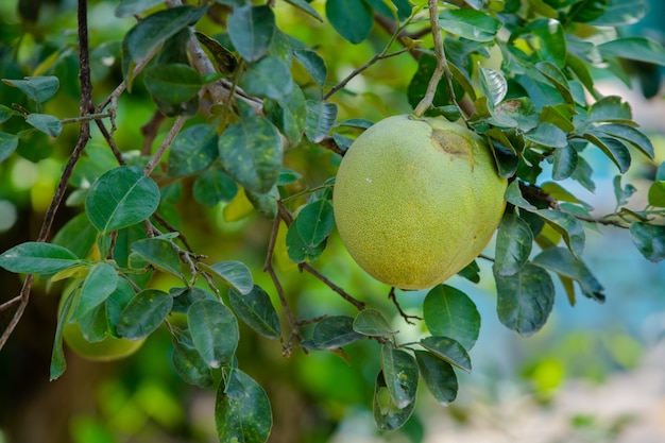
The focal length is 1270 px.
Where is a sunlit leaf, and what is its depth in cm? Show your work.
Location: (121, 199)
Opposite edges: (88, 215), (155, 183)
Size in pixels = √((155 - 88)² + (215 - 183)²) = 74 px
True size ≈ 7.0 cm
Depth = focal length × true size / size in pixels = 1270 × 7.0 / 74 = 120.1 cm
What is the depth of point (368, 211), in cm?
114.9
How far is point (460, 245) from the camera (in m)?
1.164
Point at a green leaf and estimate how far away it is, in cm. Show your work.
Location: (155, 33)
Opposite edges: (122, 63), (205, 7)
Size in pixels = √((205 - 122)² + (63 - 7)²) = 100 px
True size ≈ 8.2 cm
Depth = focal length × true size / size in pixels = 1270 × 8.2 / 100 = 104.1 cm
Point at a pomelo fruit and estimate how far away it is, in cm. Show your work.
Location: (418, 200)
Opposite edges: (367, 270), (469, 130)
Size in pixels = √((469 - 367)² + (270 - 130)²) = 173 px
True size ≈ 15.7 cm
Depth = focal length × true size / size in pixels = 1270 × 15.7 / 173 = 115.3 cm
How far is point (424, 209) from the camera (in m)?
1.130
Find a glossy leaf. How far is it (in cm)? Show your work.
Location: (252, 153)
Opposite edges: (243, 118), (261, 192)
Size in pixels = √((261 - 243)² + (192 - 118)²) = 76 px
True size ≈ 6.3 cm
Depth = focal length × true size / size in pixels = 1270 × 6.3 / 76 = 105.3 cm
